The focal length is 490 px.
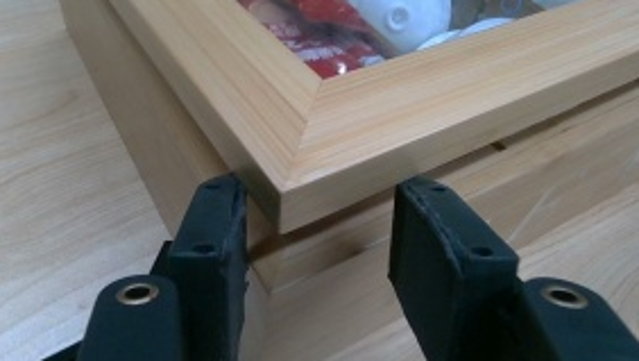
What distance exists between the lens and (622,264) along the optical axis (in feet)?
0.718

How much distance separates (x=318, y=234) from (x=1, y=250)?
14.7 centimetres

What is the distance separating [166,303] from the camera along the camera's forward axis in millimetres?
64

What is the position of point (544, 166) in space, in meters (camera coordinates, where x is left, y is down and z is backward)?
(-0.060, -0.004, -0.138)

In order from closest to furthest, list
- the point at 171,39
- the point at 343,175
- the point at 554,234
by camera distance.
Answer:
the point at 343,175, the point at 171,39, the point at 554,234

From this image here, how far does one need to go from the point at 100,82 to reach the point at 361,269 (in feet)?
0.548

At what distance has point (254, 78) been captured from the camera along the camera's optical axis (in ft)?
0.323

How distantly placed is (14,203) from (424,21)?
176 millimetres

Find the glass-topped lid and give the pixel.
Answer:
(381, 119)

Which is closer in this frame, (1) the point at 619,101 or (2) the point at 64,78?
(1) the point at 619,101

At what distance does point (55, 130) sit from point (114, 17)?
3.30 inches

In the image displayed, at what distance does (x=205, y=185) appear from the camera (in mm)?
90

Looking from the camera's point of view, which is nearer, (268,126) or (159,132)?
(268,126)

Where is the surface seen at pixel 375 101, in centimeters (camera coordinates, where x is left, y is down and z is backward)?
(-1.1, -1.5, -9.8)

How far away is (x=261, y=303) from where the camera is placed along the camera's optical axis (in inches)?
3.96

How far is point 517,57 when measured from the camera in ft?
0.384

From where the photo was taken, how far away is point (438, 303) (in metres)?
0.080

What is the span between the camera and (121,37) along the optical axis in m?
0.161
